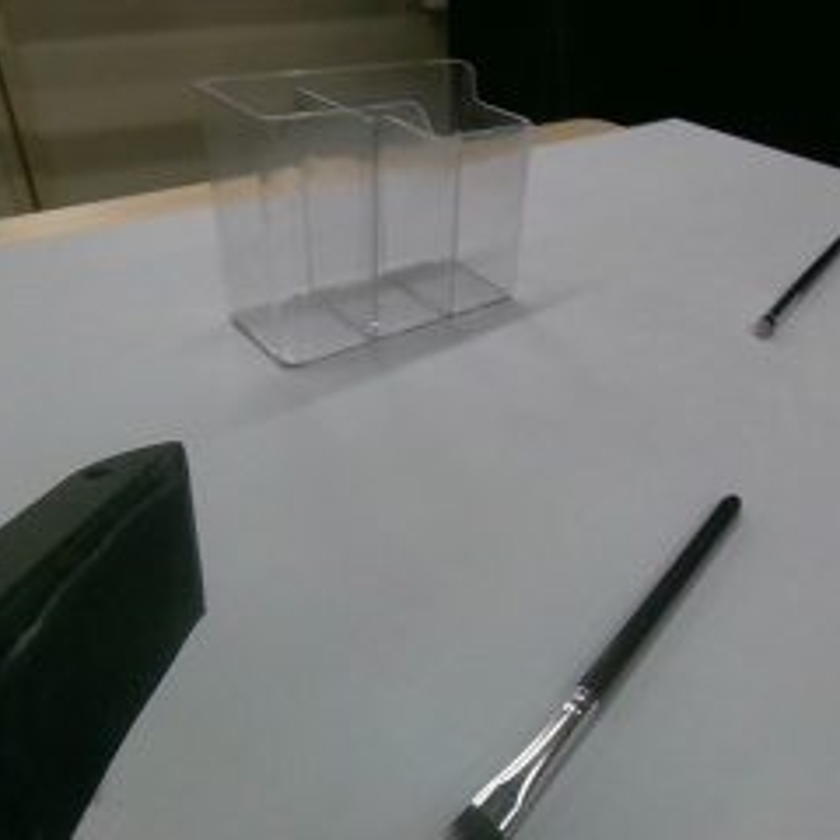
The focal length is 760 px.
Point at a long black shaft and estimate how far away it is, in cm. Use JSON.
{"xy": [628, 642], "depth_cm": 20.8}
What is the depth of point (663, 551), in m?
0.242
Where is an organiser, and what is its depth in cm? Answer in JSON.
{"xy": [365, 155], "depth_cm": 28.3}
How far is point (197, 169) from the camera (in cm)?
155.8
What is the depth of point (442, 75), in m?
0.350
